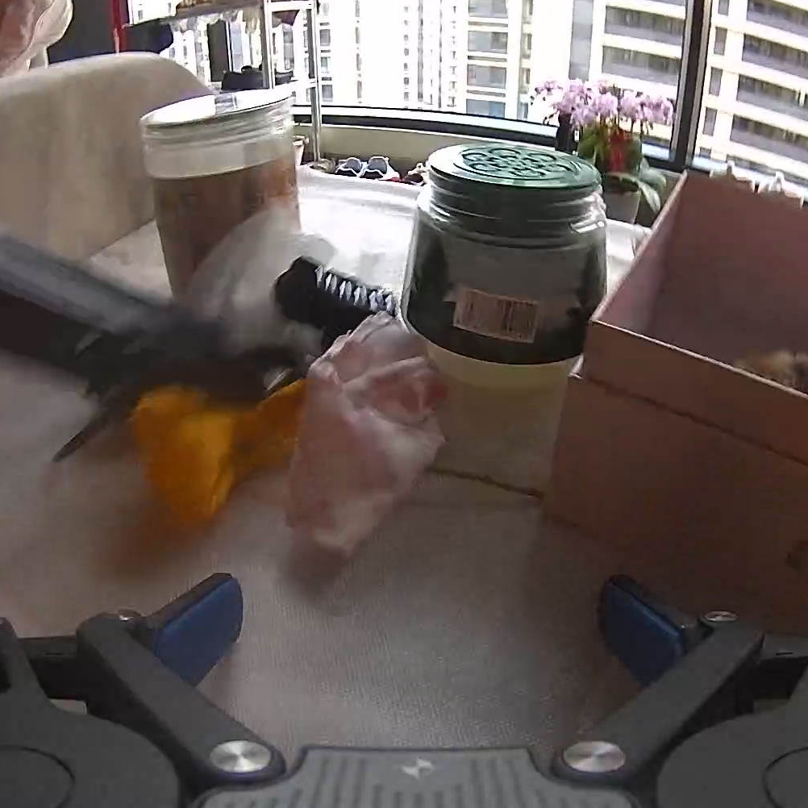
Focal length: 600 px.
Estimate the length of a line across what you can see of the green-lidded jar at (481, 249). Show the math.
Real size ≈ 7.3 cm
Edges: (413, 238), (605, 270)
Apparent size = √((605 − 413)² + (270 − 238)²) = 195 px
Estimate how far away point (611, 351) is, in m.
0.144
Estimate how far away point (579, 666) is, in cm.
14.7
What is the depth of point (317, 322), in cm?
22.8
